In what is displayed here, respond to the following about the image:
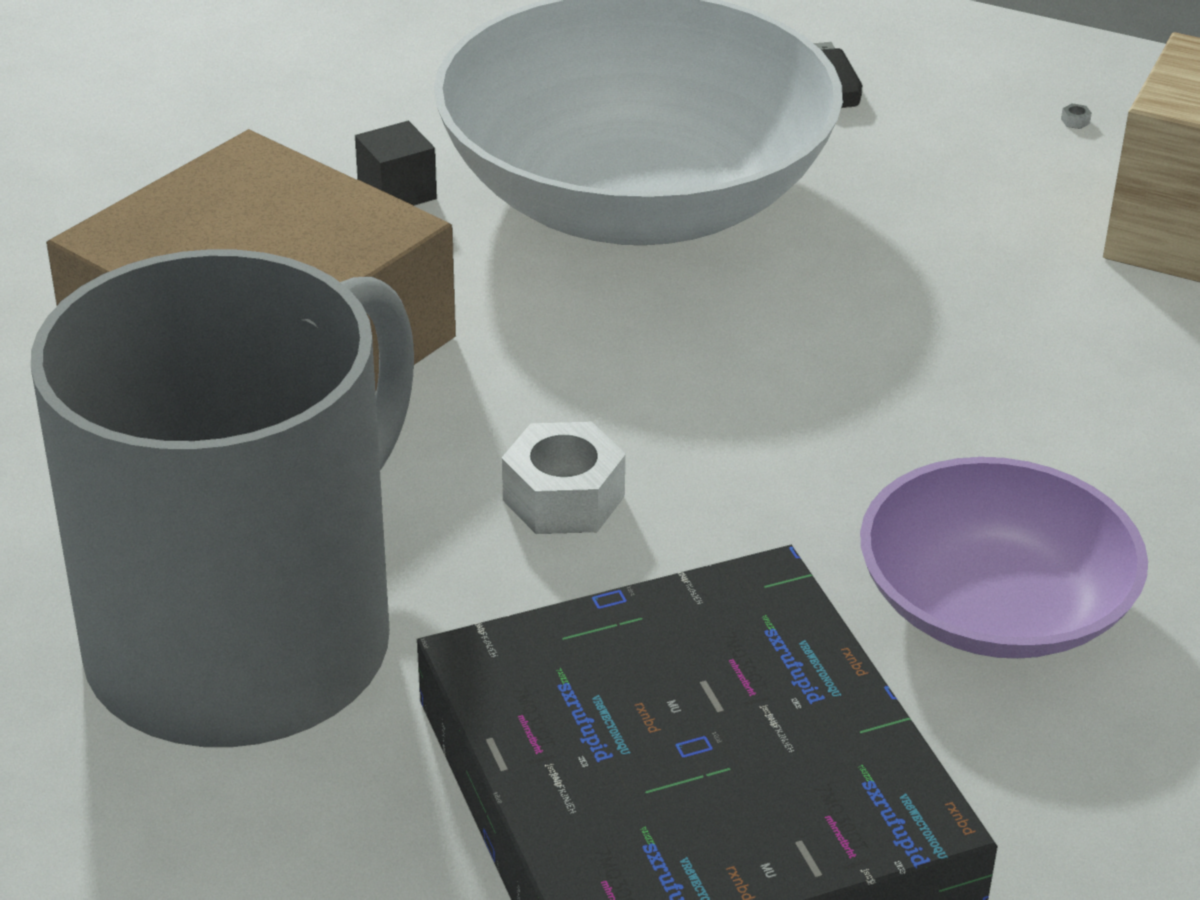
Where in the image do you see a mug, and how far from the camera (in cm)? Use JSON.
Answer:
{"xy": [234, 530], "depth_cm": 57.8}

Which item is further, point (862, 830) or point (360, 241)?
point (360, 241)

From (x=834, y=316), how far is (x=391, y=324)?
18.7 centimetres

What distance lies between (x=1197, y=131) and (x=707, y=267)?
0.554 ft

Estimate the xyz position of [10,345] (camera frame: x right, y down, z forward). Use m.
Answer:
(-0.193, -0.034, 0.765)

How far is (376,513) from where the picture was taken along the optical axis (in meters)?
0.621

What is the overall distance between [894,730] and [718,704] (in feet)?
0.150

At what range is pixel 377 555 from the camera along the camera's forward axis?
62.8 cm

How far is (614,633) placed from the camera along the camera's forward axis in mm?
624

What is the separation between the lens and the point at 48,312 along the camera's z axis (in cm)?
78.0

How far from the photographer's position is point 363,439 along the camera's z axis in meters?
0.597

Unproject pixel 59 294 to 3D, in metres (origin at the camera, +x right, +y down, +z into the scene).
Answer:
(-0.172, -0.049, 0.743)

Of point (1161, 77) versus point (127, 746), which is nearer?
point (127, 746)

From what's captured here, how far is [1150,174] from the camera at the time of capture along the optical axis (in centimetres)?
78.5

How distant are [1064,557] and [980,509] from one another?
0.029 m

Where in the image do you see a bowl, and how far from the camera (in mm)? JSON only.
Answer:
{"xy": [637, 114], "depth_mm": 870}

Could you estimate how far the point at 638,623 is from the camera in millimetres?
628

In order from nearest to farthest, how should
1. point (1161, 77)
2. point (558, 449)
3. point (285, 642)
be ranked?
1. point (285, 642)
2. point (558, 449)
3. point (1161, 77)

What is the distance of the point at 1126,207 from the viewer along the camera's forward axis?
79.6 centimetres
